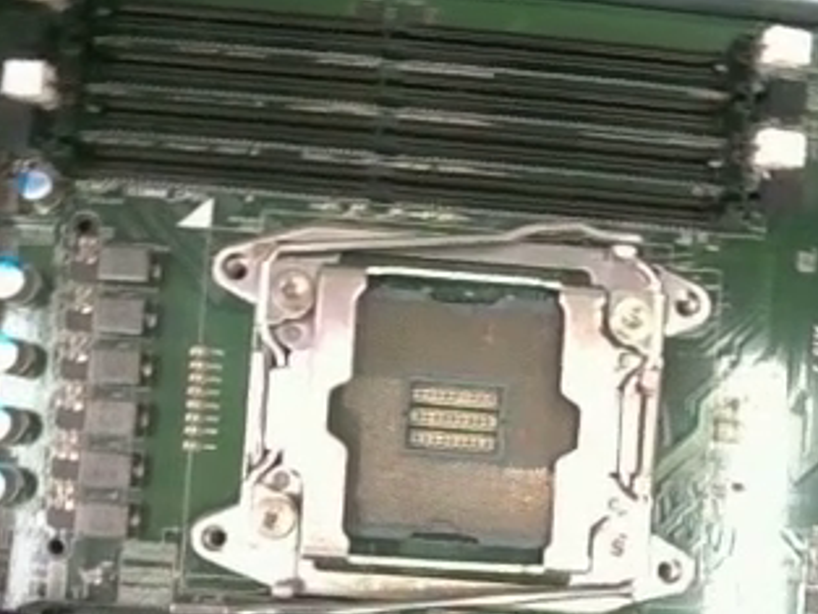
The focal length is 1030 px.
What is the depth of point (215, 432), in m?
0.214
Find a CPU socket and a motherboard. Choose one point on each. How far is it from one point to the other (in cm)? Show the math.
CPU socket: at (456, 390), depth ≈ 21.4 cm
Motherboard: at (351, 421), depth ≈ 21.2 cm
Gap across the image ≈ 2.2 cm
Depth gap = 21.4 − 21.2 = 0.2 cm
Straight-line distance = √(gap across the image² + depth gap²) = √(2.2² + 0.2²) = 2.2 cm
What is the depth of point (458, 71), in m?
0.215
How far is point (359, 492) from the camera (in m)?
0.212
